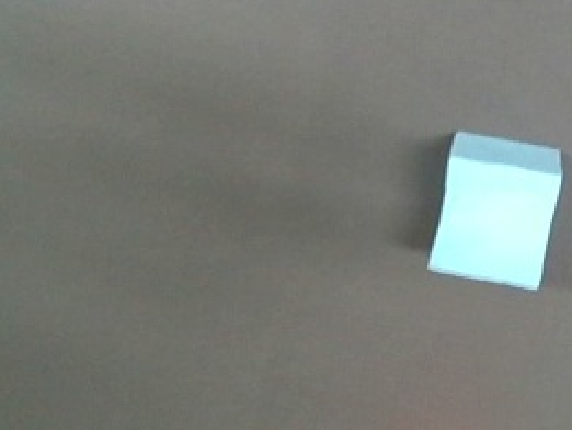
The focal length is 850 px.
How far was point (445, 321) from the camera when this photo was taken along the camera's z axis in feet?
1.68

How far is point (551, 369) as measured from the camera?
0.50 meters

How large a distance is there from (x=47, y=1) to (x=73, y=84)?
5.1cm

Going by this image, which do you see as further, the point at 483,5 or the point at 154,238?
the point at 154,238

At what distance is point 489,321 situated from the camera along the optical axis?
1.654 feet

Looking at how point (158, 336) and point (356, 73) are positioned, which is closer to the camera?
point (356, 73)

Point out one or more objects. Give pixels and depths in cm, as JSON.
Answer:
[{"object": "blue block", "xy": [498, 211], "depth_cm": 42.7}]

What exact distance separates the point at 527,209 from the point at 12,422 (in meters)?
0.39

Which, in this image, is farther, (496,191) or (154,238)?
(154,238)

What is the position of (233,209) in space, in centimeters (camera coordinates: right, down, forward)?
(-3.1, -0.4, 52.3)

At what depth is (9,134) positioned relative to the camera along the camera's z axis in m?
0.54

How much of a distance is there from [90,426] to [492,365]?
0.890 ft

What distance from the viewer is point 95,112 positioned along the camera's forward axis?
1.726 ft

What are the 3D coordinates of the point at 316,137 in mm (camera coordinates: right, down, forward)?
(19, -46, 496)

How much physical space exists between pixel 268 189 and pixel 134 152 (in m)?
0.09

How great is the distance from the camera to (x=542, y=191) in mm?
419

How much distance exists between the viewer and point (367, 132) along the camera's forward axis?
0.49 meters

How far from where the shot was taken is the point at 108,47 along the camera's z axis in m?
0.51
